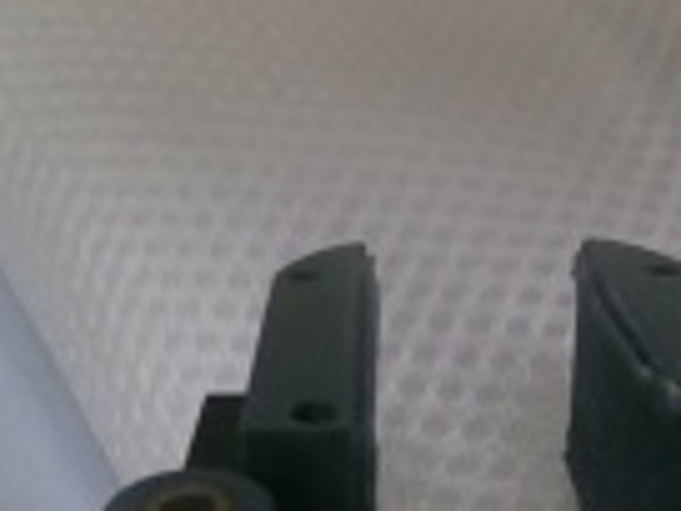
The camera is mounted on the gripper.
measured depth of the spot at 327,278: 0.098 meters
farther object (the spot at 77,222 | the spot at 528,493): The spot at 77,222
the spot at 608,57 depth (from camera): 0.182 meters
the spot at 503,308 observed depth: 0.133 meters
